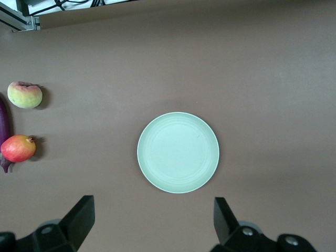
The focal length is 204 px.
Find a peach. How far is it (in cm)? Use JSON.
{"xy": [24, 95], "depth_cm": 54.6}
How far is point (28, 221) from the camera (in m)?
0.634
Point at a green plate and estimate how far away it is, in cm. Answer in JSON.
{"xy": [178, 152], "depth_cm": 57.8}
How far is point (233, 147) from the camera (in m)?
0.567
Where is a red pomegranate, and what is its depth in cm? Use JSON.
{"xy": [18, 149], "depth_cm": 55.9}
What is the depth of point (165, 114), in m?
0.564
